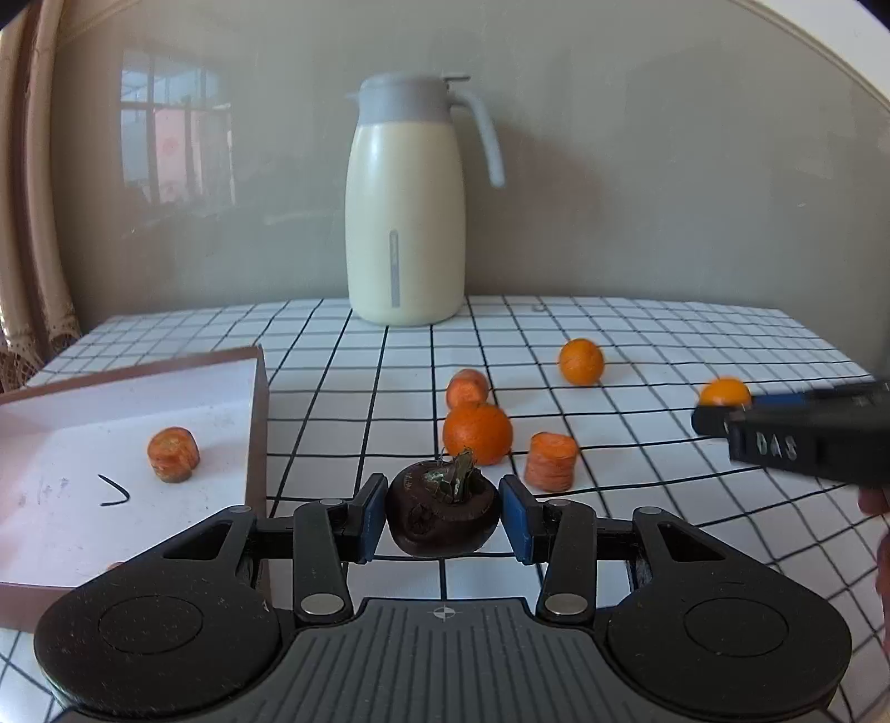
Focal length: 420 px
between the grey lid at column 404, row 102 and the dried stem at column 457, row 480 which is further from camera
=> grey lid
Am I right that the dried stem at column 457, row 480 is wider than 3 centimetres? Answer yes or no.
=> No
